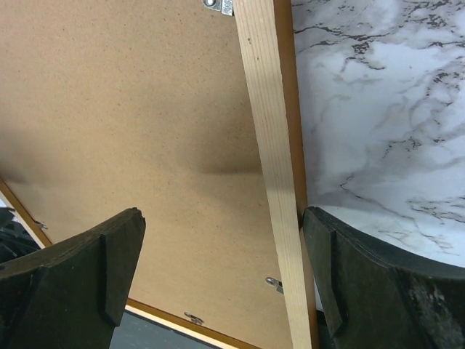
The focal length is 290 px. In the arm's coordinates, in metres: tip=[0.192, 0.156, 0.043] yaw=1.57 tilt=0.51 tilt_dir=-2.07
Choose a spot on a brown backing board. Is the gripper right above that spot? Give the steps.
Brown backing board: at (125, 107)
Going straight down, the gripper lands at: (243, 186)
Gap right in the image ≈ -0.076 m
Gap up in the image ≈ 0.037 m
Image right, in the arm's axes = (cos(yaw), sin(yaw)) = (cos(1.57), sin(1.57)) = (0.001, 1.000)
Image up, in the arm's axes = (-sin(yaw), cos(yaw)) = (-1.000, 0.001)
Move = gap right × image right + gap up × image up = -0.076 × (0.001, 1.000) + 0.037 × (-1.000, 0.001) = (-0.037, -0.076) m
Target = tip + move = (0.192, 0.156) + (-0.037, -0.076) = (0.155, 0.080) m
Distance to move = √((-0.037)² + (-0.076)²) = 0.085 m
Lined up (within 0.02 m)? 0.085 ≥ 0.02, so no
